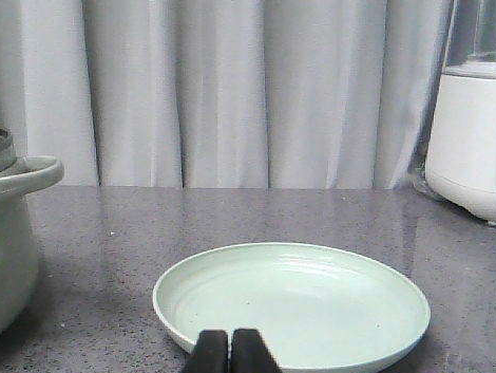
From the wrist camera, does the pale green plate show up left or right of the gripper? Format: JSON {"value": "right"}
Going 60 cm along the direction the fingers point: short of the pale green plate still? Format: JSON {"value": false}
